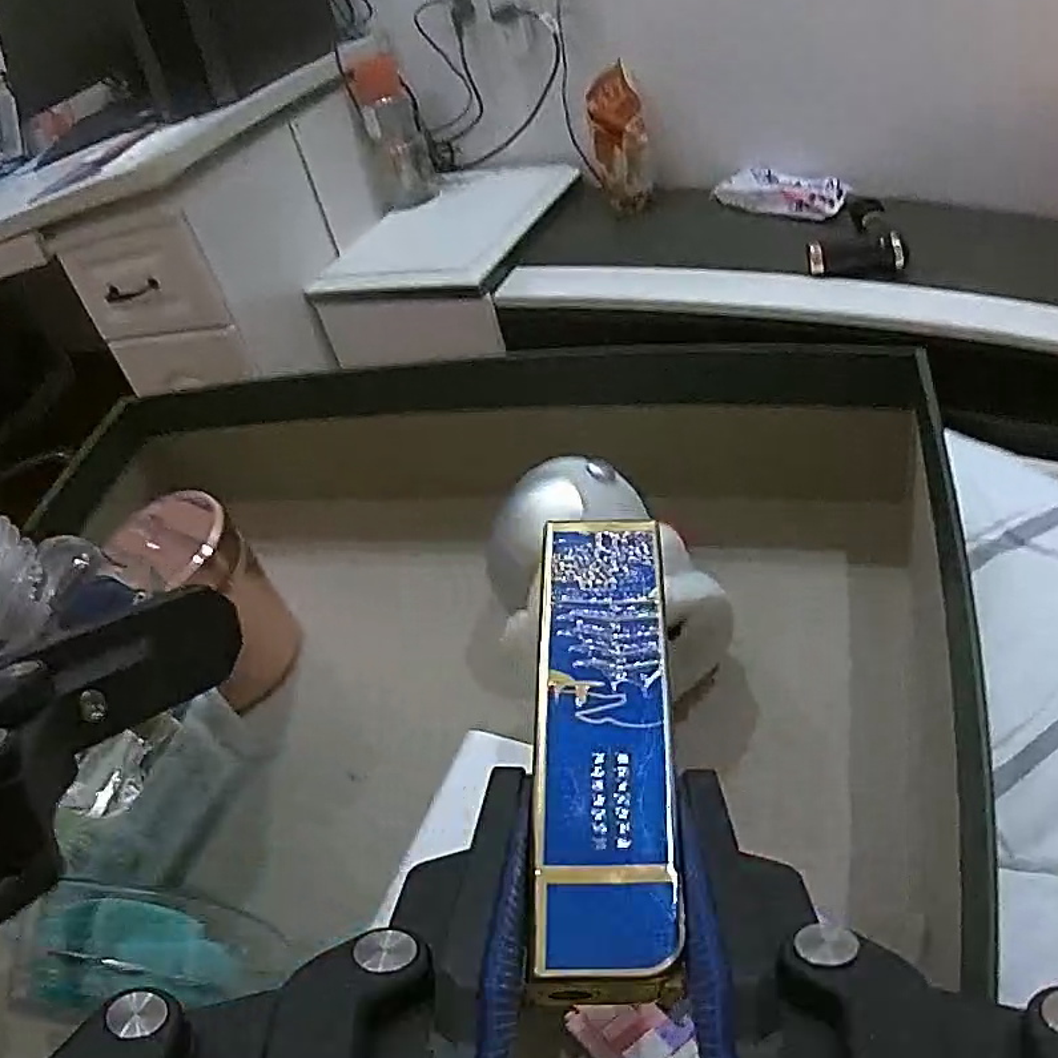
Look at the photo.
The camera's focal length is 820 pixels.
The blue box measures 18 mm across.
The camera sees the blue box at a depth of 93 mm.
